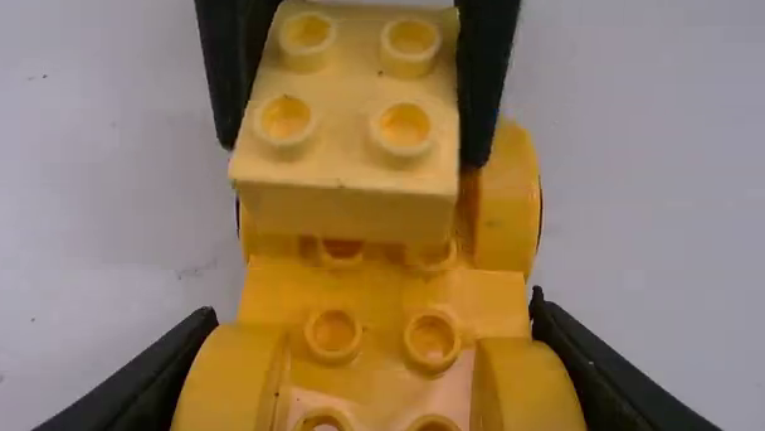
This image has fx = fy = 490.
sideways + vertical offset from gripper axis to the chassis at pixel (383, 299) Right 0.1 cm, up 1.2 cm
